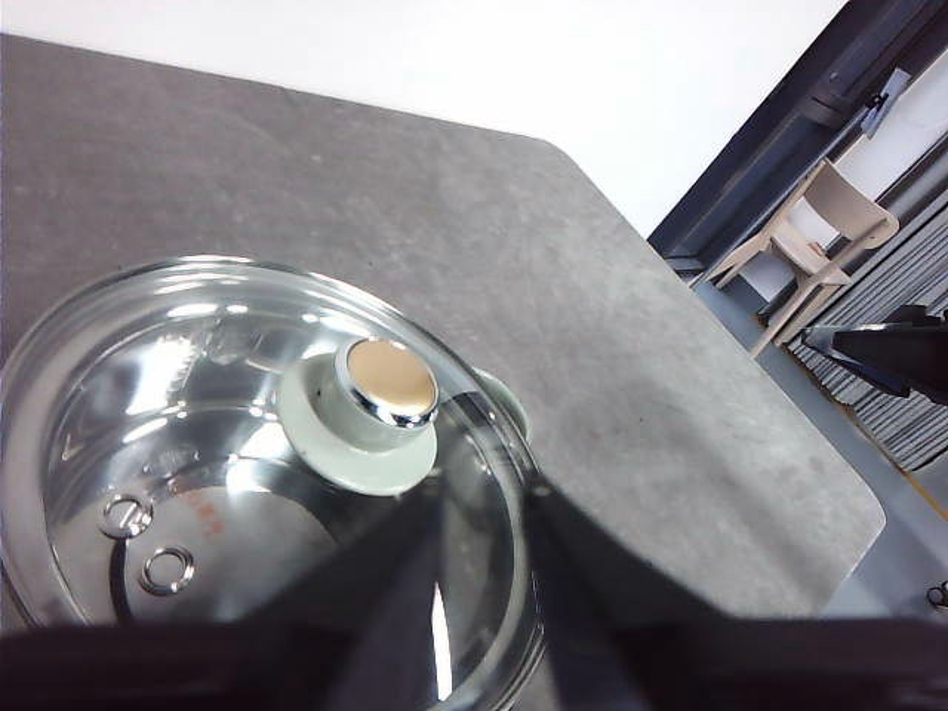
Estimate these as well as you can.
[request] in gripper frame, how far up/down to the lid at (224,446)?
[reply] 3.2 inches down
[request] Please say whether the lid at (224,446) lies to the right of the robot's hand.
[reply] no
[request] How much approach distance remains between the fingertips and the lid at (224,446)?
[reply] approx. 6.7 inches
